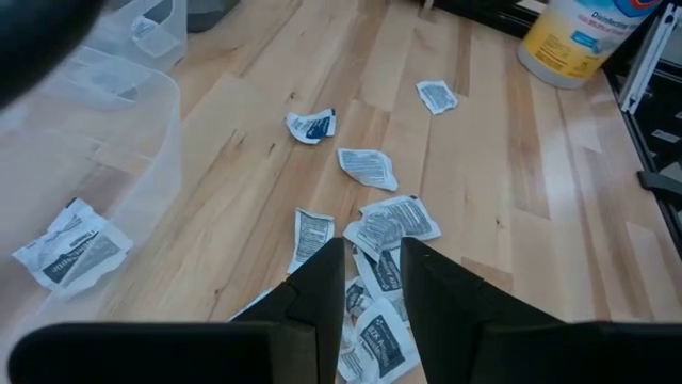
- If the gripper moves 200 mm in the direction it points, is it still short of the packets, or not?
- no
